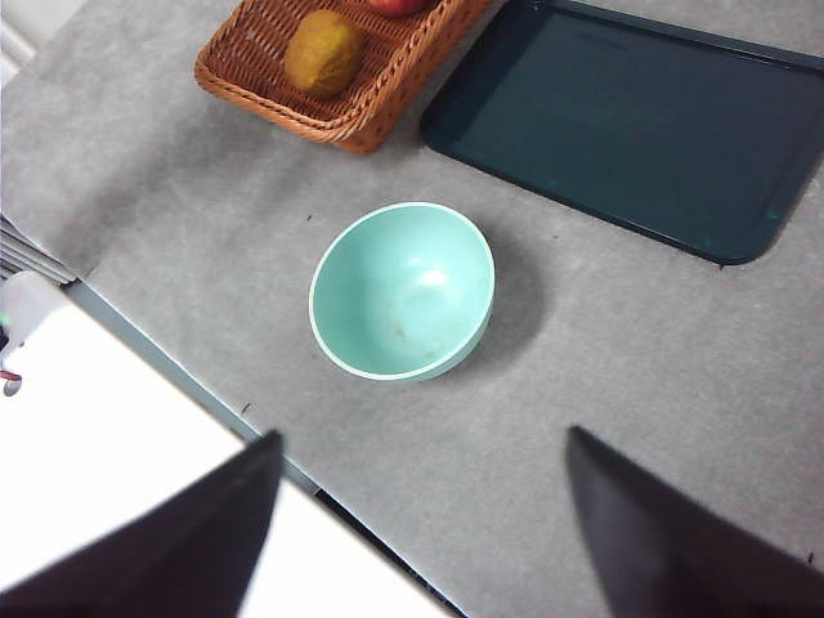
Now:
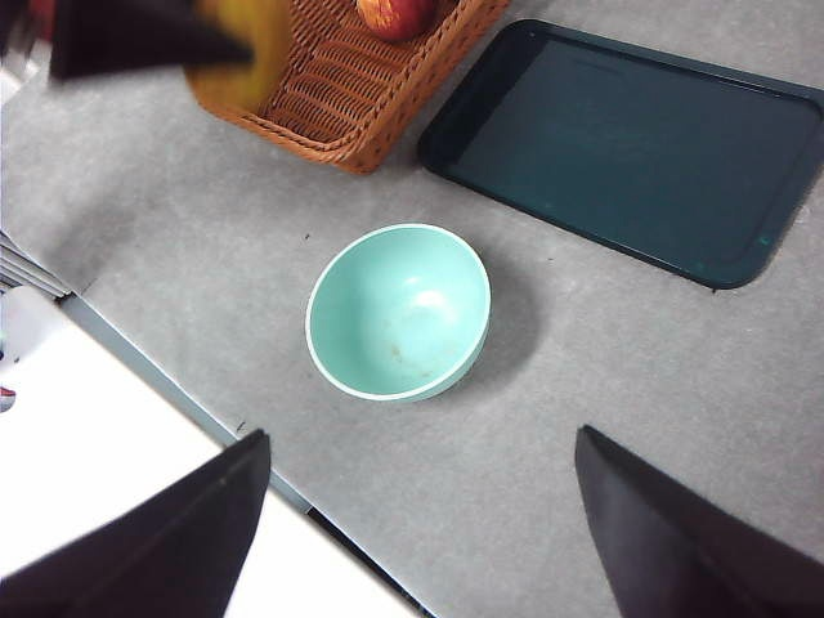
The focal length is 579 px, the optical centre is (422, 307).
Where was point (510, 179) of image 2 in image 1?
[514, 156]
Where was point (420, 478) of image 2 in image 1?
[425, 457]
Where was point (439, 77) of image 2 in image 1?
[441, 53]
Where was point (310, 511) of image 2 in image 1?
[318, 493]
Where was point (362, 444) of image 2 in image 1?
[367, 425]
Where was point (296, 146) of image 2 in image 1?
[297, 125]
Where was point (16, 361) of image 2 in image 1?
[20, 345]
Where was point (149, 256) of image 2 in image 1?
[152, 239]
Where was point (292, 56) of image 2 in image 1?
[292, 34]
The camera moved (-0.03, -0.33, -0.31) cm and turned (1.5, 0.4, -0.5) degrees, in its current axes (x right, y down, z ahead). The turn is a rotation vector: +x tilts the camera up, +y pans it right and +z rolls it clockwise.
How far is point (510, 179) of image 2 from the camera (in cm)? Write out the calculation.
Same point in image 1: (514, 156)
Lens distortion: small
With the camera's turn undone = (514, 156) rotated by (-1.5, -0.4, 0.5) degrees = (511, 173)
Disparity in y = 173 - 179 = -6 px, too small to triangulate
Estimated depth ≈ 43.7 cm
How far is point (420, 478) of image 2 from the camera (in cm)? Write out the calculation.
Same point in image 1: (425, 457)
Lens distortion: small
With the camera's turn undone = (425, 457) rotated by (-1.5, -0.4, 0.5) degrees = (420, 473)
Disparity in y = 473 - 478 = -5 px, too small to triangulate
Estimated depth ≈ 36.5 cm
